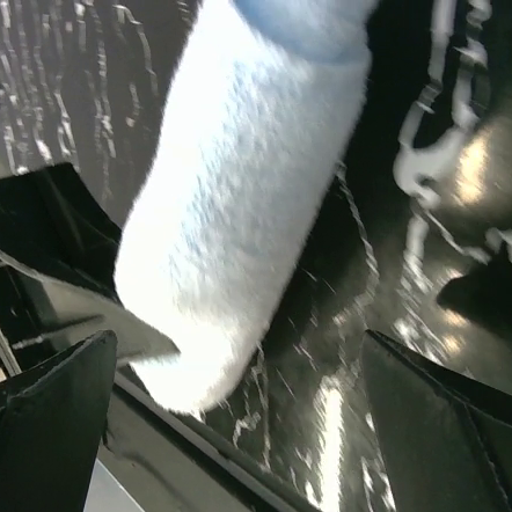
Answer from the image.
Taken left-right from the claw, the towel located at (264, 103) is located 8 mm to the right.
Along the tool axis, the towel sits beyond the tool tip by 42 mm.
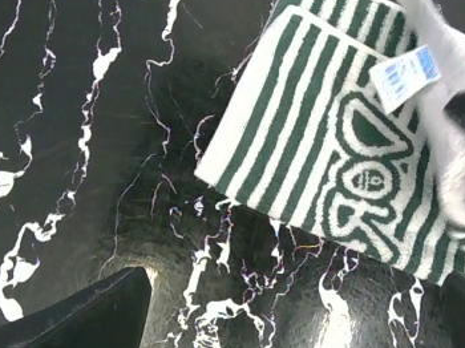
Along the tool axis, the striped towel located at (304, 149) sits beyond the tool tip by 191 mm.
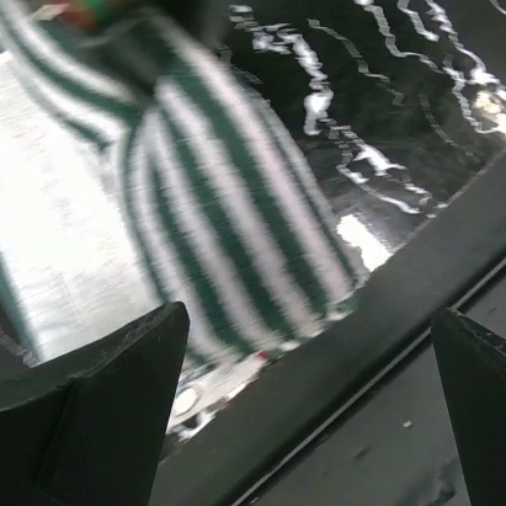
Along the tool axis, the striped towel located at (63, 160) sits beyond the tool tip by 93 mm.
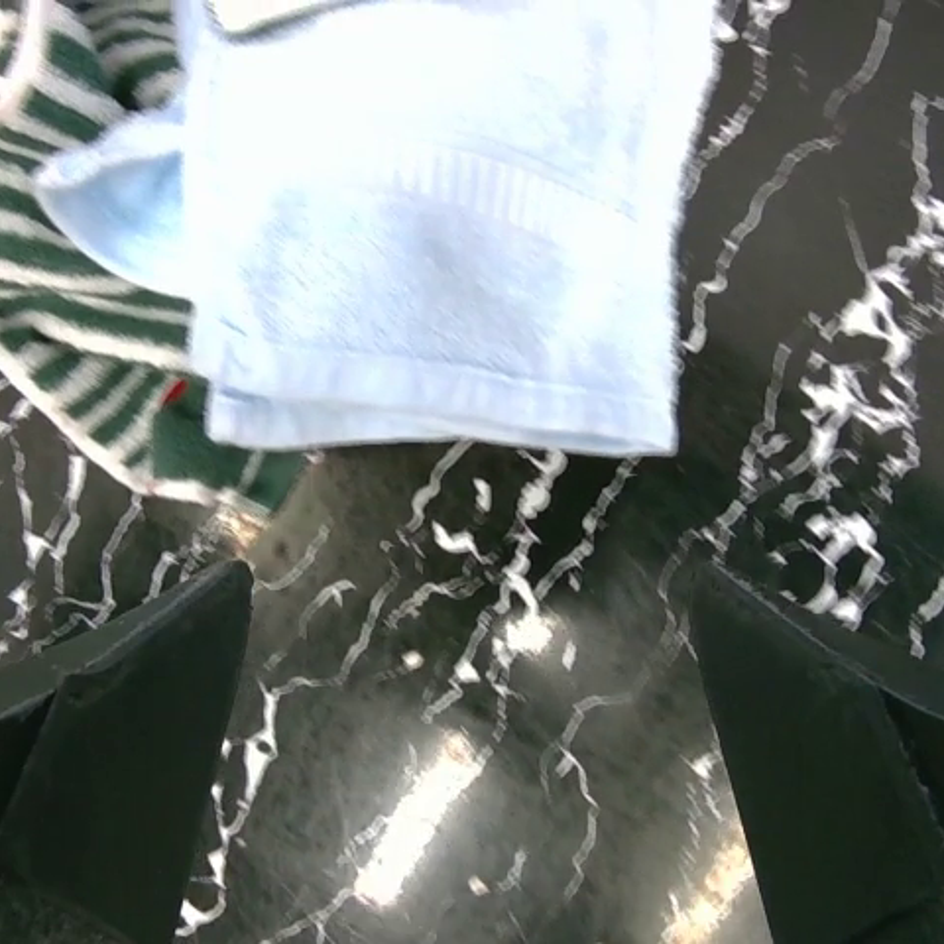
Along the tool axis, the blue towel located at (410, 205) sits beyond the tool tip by 125 mm.
